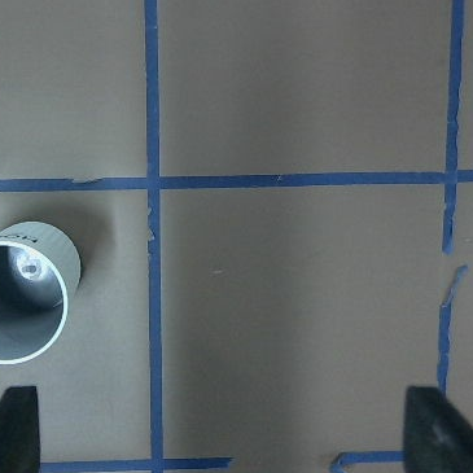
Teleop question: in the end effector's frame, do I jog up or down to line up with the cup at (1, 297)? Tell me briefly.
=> Go down.
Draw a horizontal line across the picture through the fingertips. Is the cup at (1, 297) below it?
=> No.
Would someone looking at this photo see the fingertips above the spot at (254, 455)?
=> Yes.
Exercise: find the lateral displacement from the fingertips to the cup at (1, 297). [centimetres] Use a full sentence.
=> With respect to the gripper tips, the lateral displacement of the cup at (1, 297) is 15.0 cm to the left.
